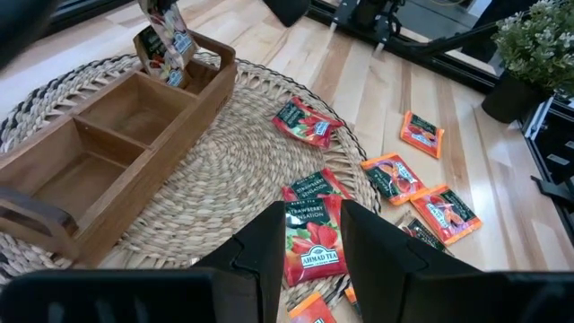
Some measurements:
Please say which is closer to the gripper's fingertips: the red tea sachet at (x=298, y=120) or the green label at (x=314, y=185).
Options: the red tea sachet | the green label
the green label
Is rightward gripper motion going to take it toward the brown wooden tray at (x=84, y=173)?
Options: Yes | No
No
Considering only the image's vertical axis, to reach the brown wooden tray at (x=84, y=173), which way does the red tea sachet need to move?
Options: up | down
down
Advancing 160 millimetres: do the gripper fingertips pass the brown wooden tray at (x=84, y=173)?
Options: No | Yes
Yes
